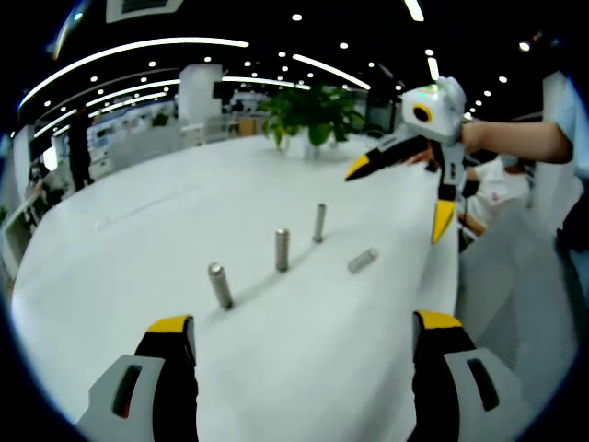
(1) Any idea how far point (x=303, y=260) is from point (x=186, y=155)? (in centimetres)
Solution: 81.4 centimetres
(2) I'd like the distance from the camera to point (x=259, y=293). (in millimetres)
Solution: 203 millimetres
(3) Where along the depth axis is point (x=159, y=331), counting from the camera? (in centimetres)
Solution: 6.4 centimetres
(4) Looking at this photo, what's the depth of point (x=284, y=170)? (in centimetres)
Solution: 55.5 centimetres
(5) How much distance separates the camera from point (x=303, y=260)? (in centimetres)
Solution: 25.3 centimetres
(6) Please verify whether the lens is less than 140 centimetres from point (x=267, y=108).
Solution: yep
